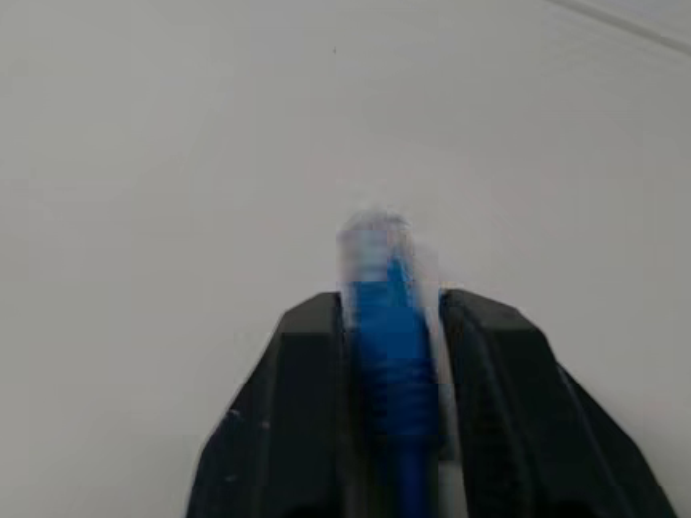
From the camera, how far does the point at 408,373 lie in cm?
8.9

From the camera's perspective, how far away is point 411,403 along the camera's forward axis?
0.284 feet

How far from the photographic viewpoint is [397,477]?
0.08 metres

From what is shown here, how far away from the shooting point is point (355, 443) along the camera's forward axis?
8.9 cm

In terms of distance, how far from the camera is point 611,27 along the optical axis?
6.96 inches

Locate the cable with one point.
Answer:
(387, 336)

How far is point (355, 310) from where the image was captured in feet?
0.32

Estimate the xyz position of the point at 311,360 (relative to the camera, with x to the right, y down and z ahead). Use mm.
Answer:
(-4, 12, 72)

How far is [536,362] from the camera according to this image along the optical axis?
0.07 metres

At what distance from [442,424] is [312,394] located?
2.8 cm

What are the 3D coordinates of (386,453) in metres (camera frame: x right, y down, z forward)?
(0.005, 0.026, 0.085)

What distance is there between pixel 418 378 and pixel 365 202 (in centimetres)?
4.3

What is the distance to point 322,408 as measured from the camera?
66 millimetres
